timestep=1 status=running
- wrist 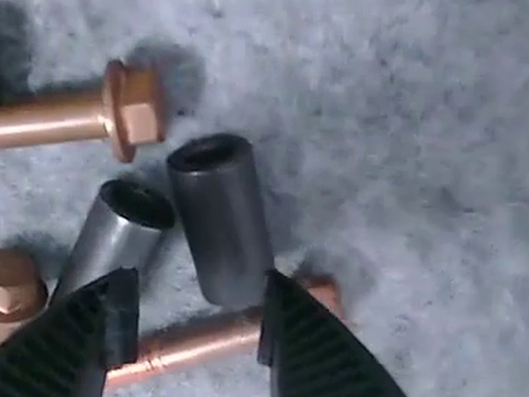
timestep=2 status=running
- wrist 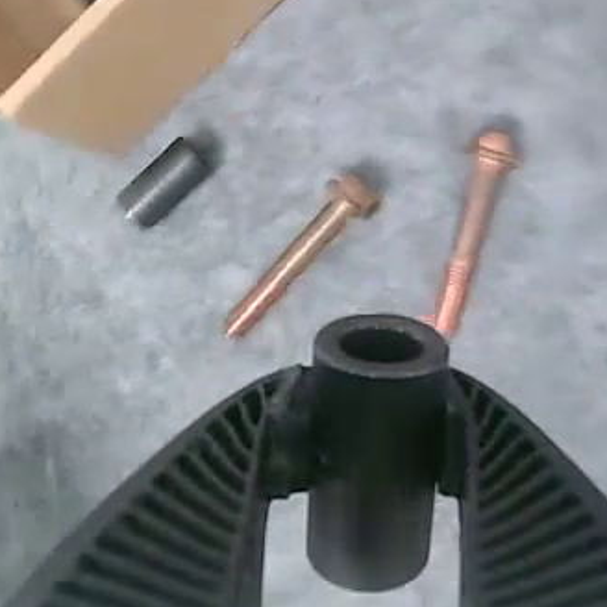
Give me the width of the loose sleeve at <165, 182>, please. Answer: Approx. 17 mm.
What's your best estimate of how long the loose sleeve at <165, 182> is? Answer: Approx. 39 mm.
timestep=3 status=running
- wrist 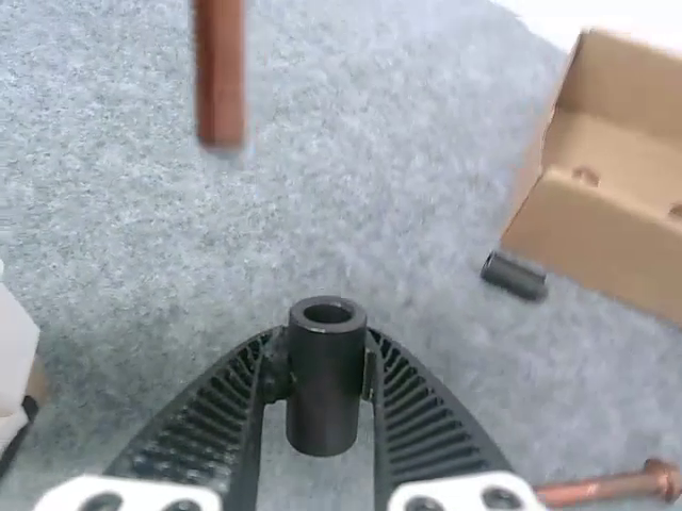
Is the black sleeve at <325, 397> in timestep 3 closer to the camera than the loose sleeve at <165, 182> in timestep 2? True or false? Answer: True.
